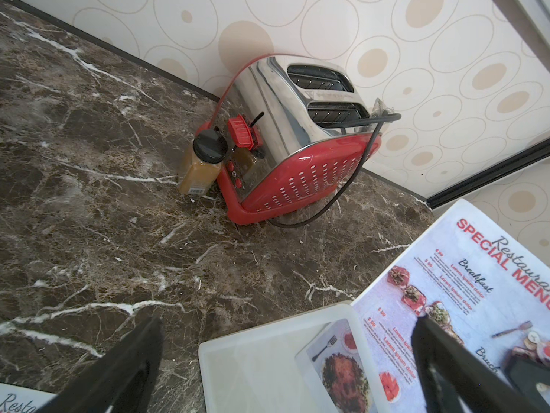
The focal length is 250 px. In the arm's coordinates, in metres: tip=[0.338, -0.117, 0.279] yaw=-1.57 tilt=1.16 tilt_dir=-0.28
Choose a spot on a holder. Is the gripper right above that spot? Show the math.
Holder: pixel (260, 369)
Going straight down, the gripper lands at: (158, 360)
Gap right in the image ~ 0.078 m
Gap up in the image ~ -0.008 m
Image right, in the arm's axes = (cos(yaw), sin(yaw)) = (cos(-1.57), sin(-1.57)) = (0.001, -1.000)
Image up, in the arm's axes = (-sin(yaw), cos(yaw)) = (1.000, 0.001)
Move = gap right * image right + gap up * image up = 0.078 * (0.001, -1.000) + (-0.008) * (1.000, 0.001) = (-0.008, -0.078) m
Goal = tip + move = (0.338, -0.117) + (-0.008, -0.078) = (0.330, -0.195) m
Length of the move = sqrt((-0.008)**2 + (-0.078)**2) = 0.078 m
Lined up (within 0.02 m)? 0.078 >= 0.02, so no
